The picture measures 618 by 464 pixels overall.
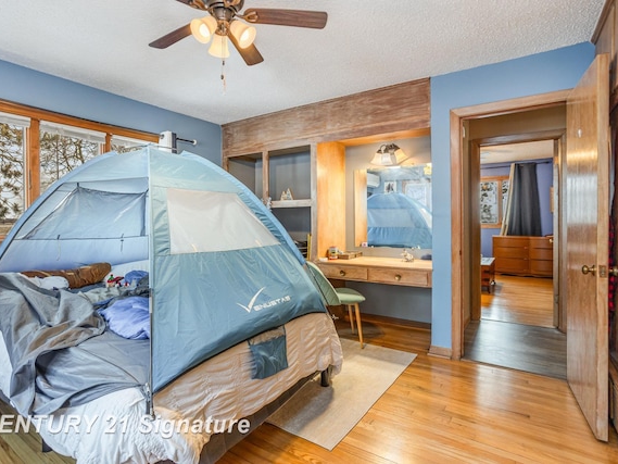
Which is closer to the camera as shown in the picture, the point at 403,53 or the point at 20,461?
the point at 20,461

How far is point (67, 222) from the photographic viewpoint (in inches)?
106

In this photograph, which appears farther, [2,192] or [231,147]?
[231,147]

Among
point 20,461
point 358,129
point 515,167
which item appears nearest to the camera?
point 20,461

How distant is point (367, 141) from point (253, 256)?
7.08 feet

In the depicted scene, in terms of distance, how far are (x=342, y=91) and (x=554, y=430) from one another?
289 centimetres

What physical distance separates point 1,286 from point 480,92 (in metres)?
3.58

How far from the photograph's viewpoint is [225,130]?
420cm

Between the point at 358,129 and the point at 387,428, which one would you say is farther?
the point at 358,129

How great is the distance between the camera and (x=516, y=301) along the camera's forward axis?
15.7 ft

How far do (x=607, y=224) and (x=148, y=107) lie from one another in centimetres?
374

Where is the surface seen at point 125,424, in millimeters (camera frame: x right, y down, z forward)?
(-633, 662, 1167)

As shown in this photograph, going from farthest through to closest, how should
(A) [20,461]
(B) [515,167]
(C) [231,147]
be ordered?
(B) [515,167] → (C) [231,147] → (A) [20,461]

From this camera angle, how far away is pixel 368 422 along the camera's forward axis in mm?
1985

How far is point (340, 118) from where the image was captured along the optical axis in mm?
3354

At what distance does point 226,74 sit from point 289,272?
5.57 feet

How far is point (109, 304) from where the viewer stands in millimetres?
2059

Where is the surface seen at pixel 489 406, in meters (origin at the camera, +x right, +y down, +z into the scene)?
(1.10, 1.07, 2.15)

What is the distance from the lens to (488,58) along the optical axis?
2.57 m

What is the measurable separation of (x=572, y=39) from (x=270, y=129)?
2621 millimetres

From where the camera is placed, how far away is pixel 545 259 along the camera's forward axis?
629 cm

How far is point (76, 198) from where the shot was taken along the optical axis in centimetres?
265

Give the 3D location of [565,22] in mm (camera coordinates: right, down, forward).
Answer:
(1538, -1261, 2130)
